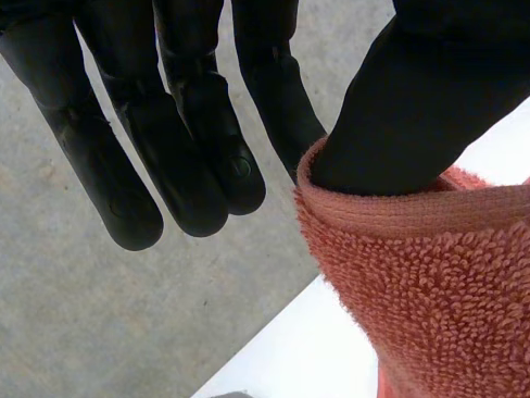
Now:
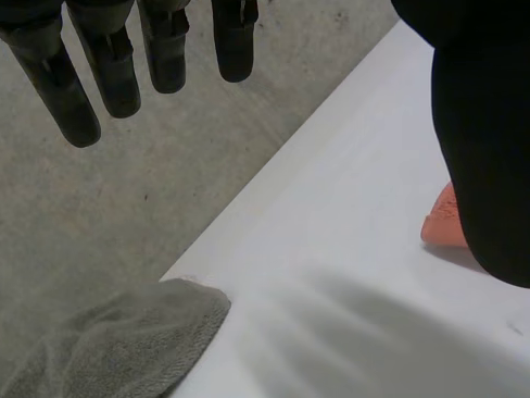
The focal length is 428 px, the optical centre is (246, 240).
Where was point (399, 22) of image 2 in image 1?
hidden
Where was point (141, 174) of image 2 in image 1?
[204, 283]
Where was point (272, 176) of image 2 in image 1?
[323, 299]
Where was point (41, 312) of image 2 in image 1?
out of view
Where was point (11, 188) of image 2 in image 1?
[89, 290]
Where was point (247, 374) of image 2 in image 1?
out of view
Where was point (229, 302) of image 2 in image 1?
out of view
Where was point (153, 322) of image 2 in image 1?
out of view
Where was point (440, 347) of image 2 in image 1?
out of view
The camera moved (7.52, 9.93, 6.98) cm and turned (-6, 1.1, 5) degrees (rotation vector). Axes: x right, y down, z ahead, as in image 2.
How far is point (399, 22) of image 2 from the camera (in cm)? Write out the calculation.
Same point in image 1: hidden, so can't triangulate
Estimated depth ≈ 70.4 cm
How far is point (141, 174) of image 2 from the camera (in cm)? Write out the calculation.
Same point in image 1: (204, 283)
Lens distortion: small
With the camera's turn undone = (204, 283) rotated by (6, -1.1, -5) degrees = (198, 242)
Shift in y = 242 − 174 = 68 px
Pixels from centre = 242 − 240 = 2 px
Depth = (focal length × move down − pixels from centre × move ahead) / shift = (428 × 9.93 − 2 × 6.98) / 68 = (4250.04 − 13.96) / 68 = 4236.08 / 68 = 62.3 cm
